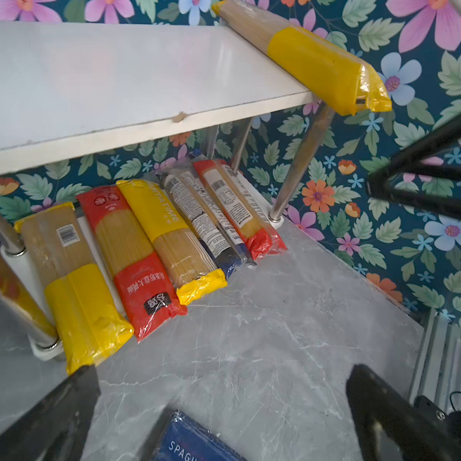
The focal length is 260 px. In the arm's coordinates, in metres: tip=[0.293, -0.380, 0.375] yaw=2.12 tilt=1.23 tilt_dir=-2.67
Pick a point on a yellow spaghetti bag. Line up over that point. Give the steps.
Yellow spaghetti bag: pixel (194, 274)
Spot straight below the gripper: (171, 460)
Offset right in the image ~ 0.001 m
Offset up in the image ~ 0.212 m
Image right, in the arm's axes = (cos(yaw), sin(yaw)) = (cos(2.12), sin(2.12)) = (-0.522, 0.853)
Image up, in the arm's axes = (-sin(yaw), cos(yaw)) = (-0.853, -0.522)
Move = offset right * image right + offset up * image up = 0.001 * (-0.522, 0.853) + 0.212 * (-0.853, -0.522) = (-0.181, -0.110) m
New position = tip + move = (0.293, -0.380) + (-0.181, -0.110) = (0.112, -0.490) m
Length of the move = sqrt((-0.181)**2 + (-0.110)**2) = 0.212 m
Lined up to begin with (within 0.02 m)? 0.212 >= 0.02, so no
